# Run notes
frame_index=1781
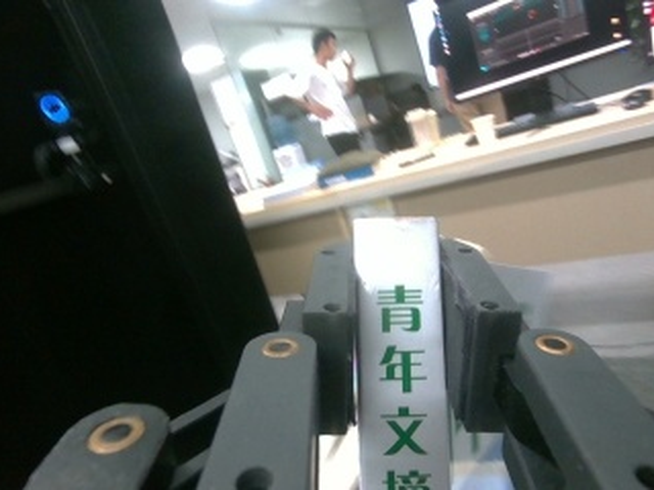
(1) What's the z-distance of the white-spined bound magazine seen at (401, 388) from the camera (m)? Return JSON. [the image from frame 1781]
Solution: {"value_m": 0.09}
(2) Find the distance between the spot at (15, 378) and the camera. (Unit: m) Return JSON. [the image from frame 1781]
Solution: {"value_m": 1.15}
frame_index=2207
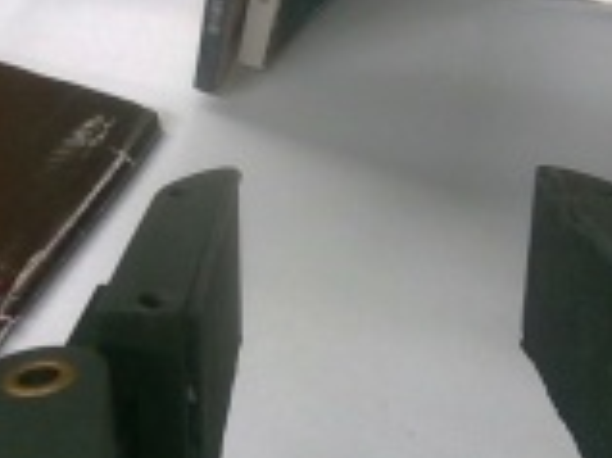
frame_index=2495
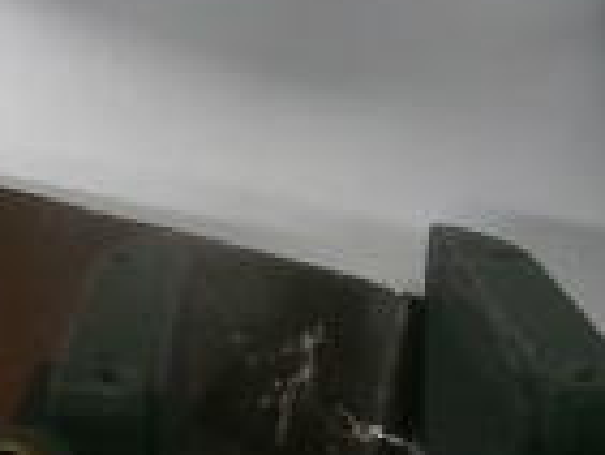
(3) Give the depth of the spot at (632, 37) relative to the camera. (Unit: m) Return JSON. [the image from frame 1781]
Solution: {"value_m": 1.41}
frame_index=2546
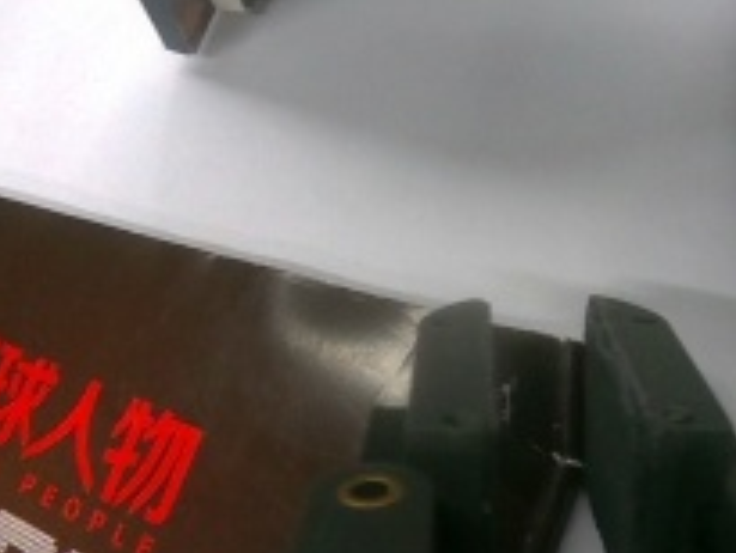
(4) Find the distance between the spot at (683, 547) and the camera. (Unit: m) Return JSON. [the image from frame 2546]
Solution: {"value_m": 0.07}
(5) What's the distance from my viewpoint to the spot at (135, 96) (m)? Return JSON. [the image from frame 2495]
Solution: {"value_m": 0.14}
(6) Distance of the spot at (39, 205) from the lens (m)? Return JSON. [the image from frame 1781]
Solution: {"value_m": 1.24}
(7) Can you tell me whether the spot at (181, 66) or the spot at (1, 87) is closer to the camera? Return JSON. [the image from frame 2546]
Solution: {"value": "spot at (181, 66)"}
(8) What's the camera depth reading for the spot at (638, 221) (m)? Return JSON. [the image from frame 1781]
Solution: {"value_m": 1.25}
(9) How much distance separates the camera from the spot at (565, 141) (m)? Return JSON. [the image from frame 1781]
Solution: {"value_m": 1.24}
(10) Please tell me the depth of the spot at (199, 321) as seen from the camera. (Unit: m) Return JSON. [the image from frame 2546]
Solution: {"value_m": 0.14}
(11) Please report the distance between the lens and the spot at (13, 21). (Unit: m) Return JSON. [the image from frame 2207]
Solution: {"value_m": 0.28}
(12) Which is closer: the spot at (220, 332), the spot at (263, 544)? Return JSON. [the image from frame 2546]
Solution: {"value": "spot at (263, 544)"}
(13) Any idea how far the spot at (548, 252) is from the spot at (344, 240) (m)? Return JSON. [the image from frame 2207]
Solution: {"value_m": 0.11}
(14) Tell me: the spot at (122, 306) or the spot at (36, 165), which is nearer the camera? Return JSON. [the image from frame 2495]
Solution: {"value": "spot at (122, 306)"}
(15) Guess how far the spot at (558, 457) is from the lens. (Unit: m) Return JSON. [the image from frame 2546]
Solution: {"value_m": 0.09}
